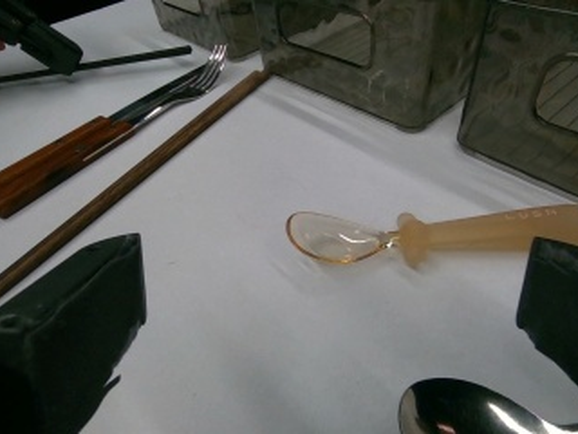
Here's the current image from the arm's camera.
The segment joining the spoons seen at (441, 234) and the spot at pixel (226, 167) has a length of 128 mm.
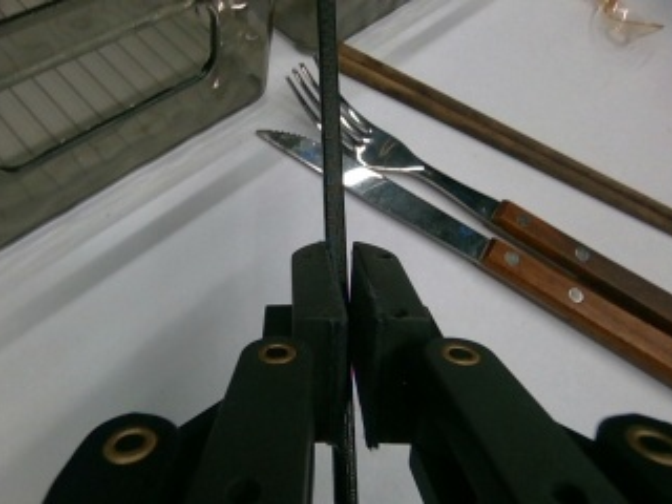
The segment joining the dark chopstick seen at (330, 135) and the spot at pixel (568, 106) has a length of 190 mm.
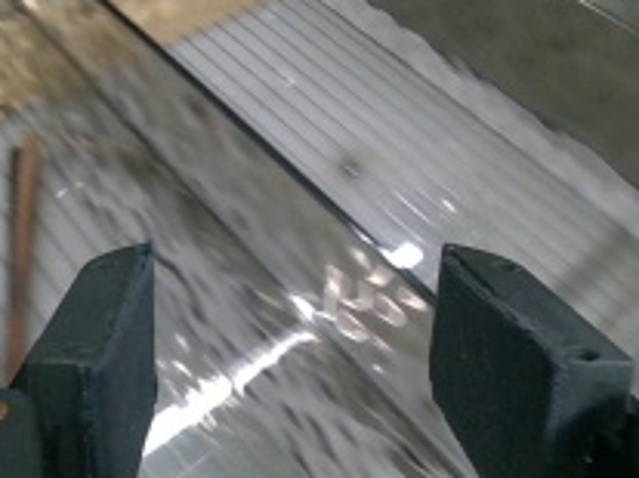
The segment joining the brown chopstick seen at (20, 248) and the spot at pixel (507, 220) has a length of 198 mm.
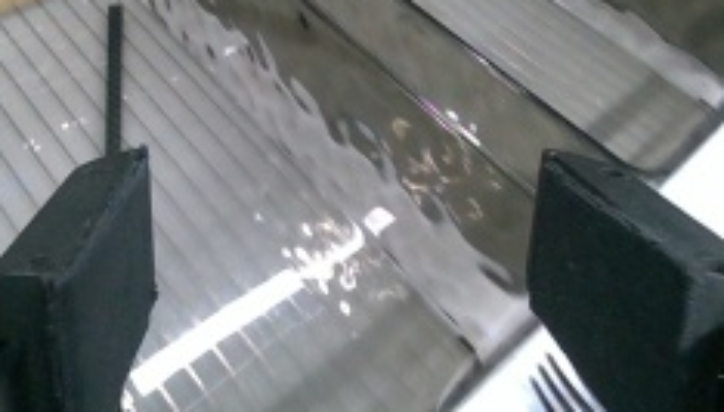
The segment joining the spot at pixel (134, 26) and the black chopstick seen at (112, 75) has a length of 32 mm.
